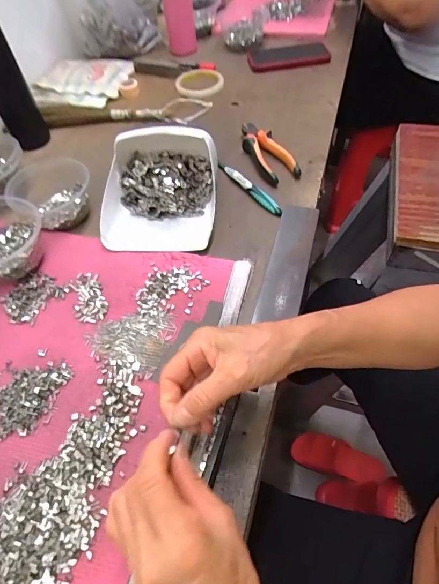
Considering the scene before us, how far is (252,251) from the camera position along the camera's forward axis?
1.643ft

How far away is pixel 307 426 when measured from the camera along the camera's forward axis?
3.403 ft

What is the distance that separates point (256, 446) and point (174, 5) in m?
0.89

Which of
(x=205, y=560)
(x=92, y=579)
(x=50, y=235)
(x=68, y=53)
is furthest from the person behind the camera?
(x=68, y=53)

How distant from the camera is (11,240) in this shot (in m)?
0.51

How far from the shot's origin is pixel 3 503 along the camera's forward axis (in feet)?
1.09

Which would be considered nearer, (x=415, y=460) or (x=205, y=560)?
(x=205, y=560)

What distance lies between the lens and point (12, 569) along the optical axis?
0.980 ft

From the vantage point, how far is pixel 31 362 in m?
0.41

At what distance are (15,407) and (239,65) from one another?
0.78 metres

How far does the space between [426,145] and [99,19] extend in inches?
27.22

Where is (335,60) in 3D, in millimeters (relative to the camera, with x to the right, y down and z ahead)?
(247, -496, 813)

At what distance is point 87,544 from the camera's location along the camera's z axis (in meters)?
0.31

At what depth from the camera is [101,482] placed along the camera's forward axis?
33.9cm

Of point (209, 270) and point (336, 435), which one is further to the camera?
point (336, 435)

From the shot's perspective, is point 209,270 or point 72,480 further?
point 209,270

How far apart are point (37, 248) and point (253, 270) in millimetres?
274

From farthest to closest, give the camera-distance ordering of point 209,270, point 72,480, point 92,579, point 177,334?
point 209,270 → point 177,334 → point 72,480 → point 92,579

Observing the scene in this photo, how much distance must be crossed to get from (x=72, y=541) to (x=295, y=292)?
0.33m

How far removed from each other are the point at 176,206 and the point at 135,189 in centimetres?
6.6

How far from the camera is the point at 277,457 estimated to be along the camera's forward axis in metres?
1.03

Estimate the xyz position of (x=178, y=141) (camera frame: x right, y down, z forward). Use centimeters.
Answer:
(-6.0, -22.3, 56.3)

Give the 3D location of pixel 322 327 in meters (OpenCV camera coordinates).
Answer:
(0.088, 0.030, 0.323)
